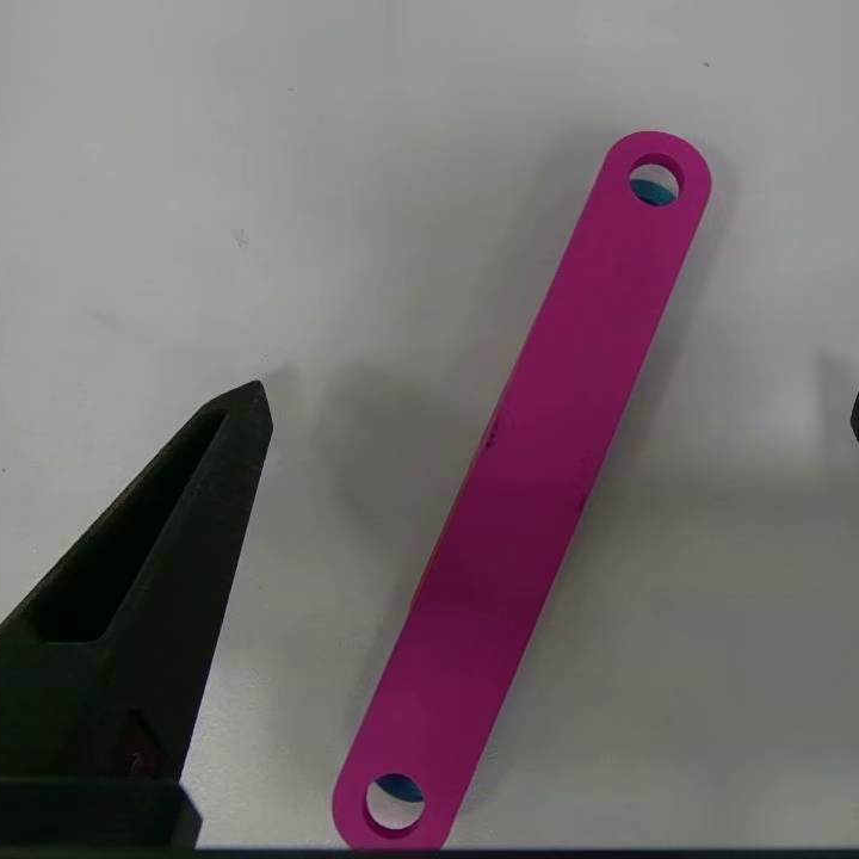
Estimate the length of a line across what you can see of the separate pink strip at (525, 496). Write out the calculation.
Physical size ≈ 2.0 cm
Opposite edges: (467, 472), (580, 519)
Apparent size = sqrt((580 - 467)^2 + (519 - 472)^2) = 122 px
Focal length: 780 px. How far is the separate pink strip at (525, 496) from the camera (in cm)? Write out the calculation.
Depth = focal length * physical size / apparent size = 780 * 2.0 / 122 = 12.8 cm
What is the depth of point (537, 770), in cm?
13.8
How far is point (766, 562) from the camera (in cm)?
14.6
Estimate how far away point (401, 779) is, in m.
0.131
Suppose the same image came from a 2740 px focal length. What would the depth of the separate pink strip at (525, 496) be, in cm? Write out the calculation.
Depth = focal length * physical size / apparent size = 2740 * 2.0 / 122 = 44.9 cm
